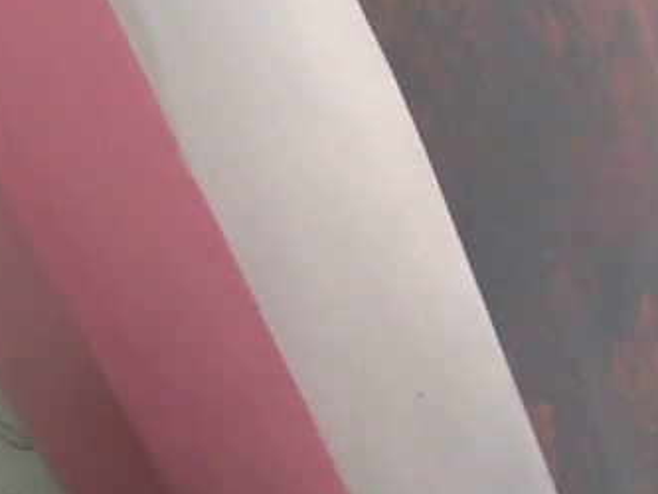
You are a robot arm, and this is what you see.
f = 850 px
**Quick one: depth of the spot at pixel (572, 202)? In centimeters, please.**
25.9 centimeters

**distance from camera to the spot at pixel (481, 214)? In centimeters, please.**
23.1 centimeters

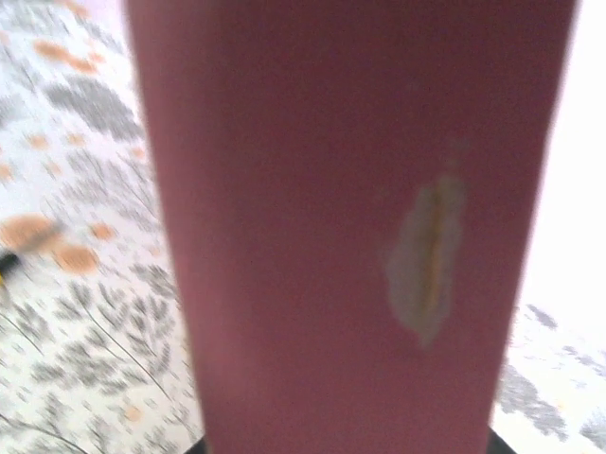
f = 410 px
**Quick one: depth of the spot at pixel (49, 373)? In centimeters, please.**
27.5 centimeters

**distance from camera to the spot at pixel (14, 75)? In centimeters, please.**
47.6 centimeters

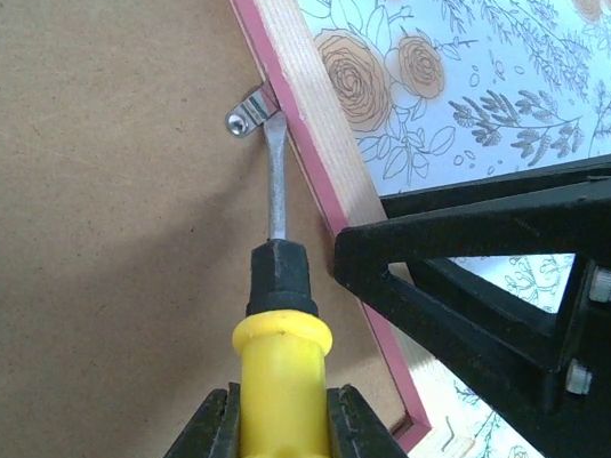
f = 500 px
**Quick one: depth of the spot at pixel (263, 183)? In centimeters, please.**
13.7 centimeters

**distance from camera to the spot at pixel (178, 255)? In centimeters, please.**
11.8 centimeters

